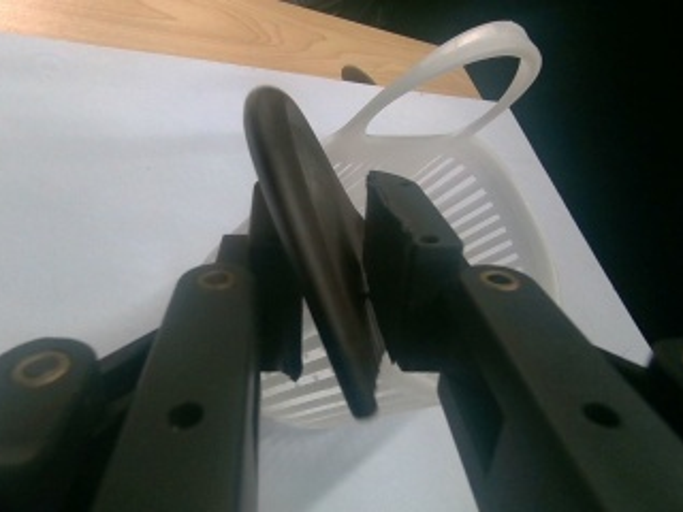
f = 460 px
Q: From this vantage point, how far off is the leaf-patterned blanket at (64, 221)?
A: Leaf-patterned blanket not visible
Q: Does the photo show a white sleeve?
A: No
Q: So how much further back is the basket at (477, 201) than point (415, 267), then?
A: 14 centimeters
